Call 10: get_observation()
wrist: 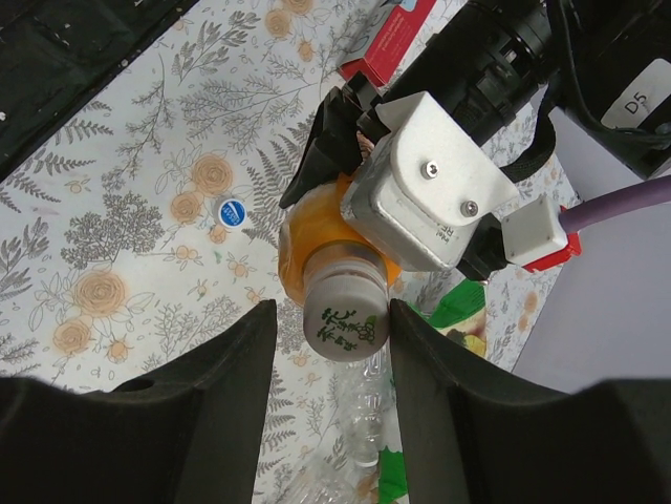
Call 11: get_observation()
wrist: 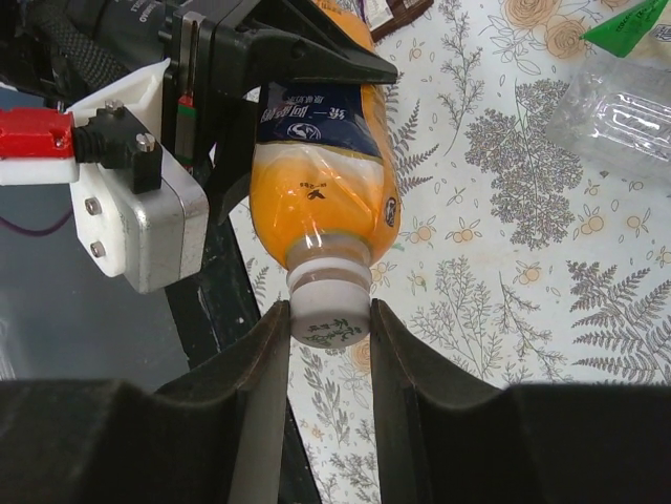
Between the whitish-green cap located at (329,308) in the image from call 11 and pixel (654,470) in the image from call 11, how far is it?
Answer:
approximately 0.105 m
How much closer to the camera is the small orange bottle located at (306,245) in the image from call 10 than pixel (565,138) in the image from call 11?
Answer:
0.126 m
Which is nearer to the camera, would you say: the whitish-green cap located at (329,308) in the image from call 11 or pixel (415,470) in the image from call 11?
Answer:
pixel (415,470) in the image from call 11
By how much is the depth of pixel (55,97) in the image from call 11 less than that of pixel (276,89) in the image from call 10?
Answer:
0.248 m
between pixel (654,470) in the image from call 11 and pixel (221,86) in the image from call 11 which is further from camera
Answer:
pixel (221,86) in the image from call 11
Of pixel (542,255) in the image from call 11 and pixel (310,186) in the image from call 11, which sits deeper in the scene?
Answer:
pixel (542,255) in the image from call 11
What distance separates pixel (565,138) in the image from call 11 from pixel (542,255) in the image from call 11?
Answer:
approximately 0.093 m
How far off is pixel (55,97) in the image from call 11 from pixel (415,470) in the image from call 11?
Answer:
approximately 0.211 m
